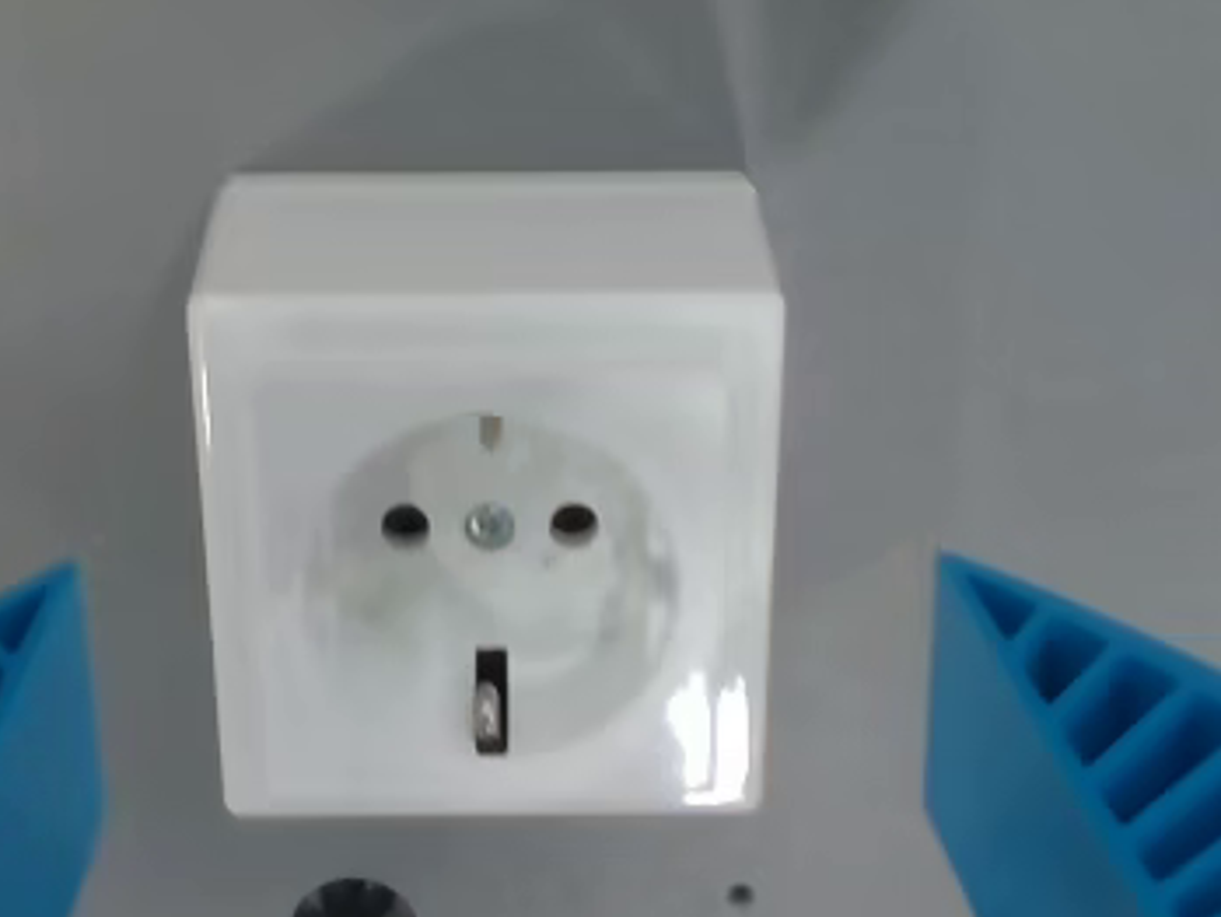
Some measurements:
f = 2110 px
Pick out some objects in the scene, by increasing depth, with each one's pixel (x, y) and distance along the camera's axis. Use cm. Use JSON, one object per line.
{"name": "white power socket", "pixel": [488, 463], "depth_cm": 23.0}
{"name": "metal screw", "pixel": [491, 526], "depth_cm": 23.9}

